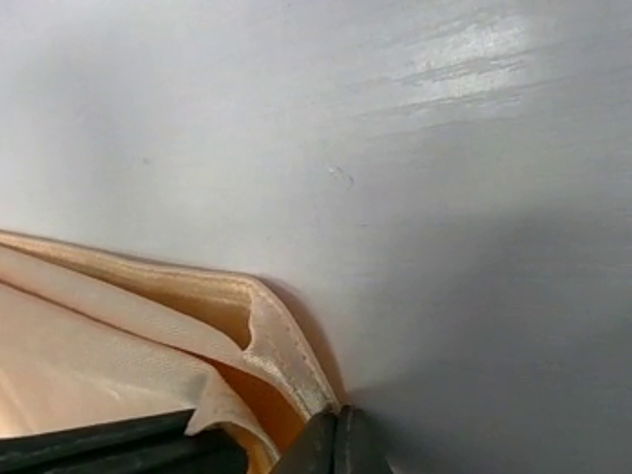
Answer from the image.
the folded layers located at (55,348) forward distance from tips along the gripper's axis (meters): 0.054
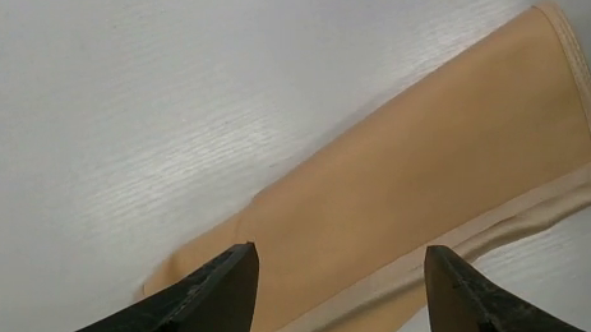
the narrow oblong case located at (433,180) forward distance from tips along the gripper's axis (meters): 0.079
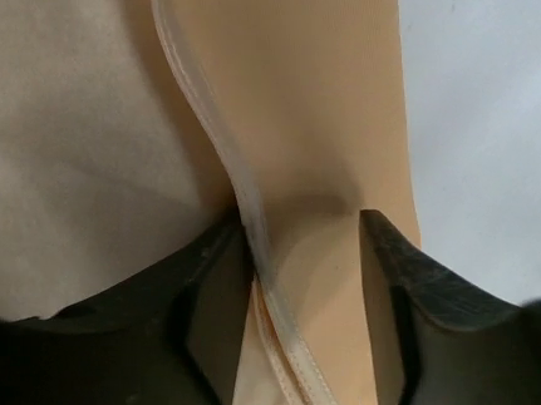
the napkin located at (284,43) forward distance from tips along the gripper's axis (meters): 0.024
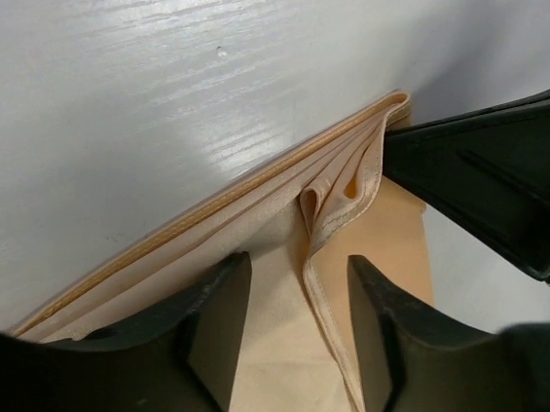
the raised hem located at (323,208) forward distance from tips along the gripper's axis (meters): 0.018
